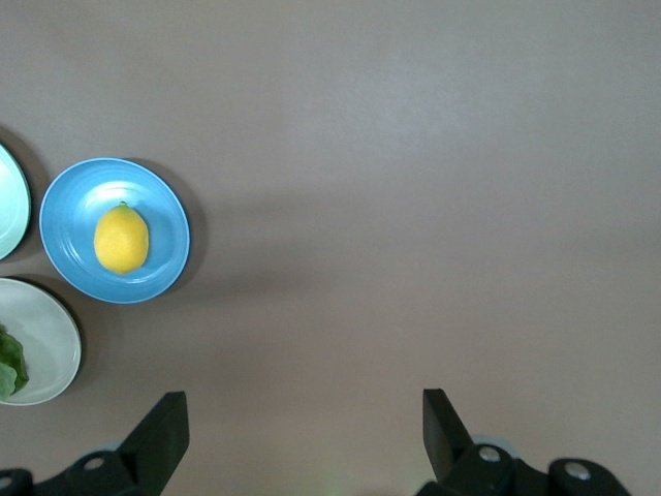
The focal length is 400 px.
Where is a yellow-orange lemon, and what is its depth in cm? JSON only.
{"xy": [122, 239], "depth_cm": 49.1}
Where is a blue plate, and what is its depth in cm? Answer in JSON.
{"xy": [166, 223], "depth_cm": 53.6}
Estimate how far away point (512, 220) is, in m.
0.544
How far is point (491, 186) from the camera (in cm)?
53.3
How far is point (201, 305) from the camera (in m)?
0.574
